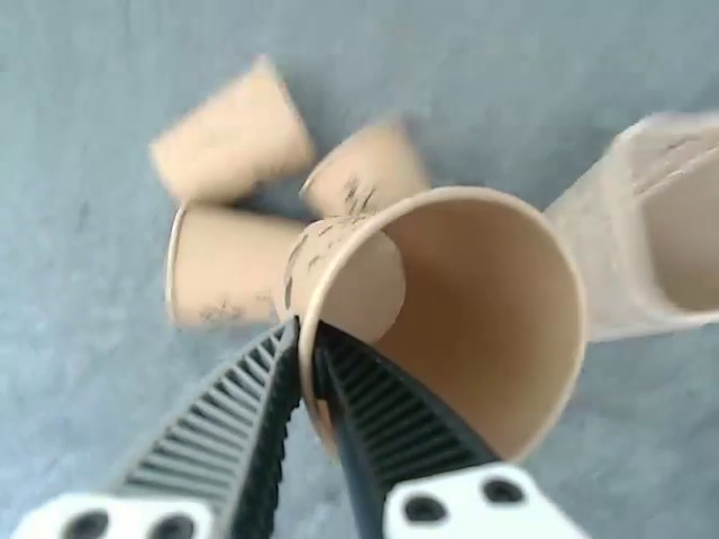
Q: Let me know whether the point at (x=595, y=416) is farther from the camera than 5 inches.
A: yes
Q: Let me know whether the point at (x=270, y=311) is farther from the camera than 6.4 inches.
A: yes
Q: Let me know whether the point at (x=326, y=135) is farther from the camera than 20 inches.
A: no
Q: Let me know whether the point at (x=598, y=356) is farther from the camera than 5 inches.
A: yes
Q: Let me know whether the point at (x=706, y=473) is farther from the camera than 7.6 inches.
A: yes
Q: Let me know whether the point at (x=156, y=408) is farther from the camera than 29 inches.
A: no
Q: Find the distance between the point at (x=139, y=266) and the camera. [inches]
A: 12.9 inches
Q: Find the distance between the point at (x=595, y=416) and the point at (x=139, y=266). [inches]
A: 11.7 inches
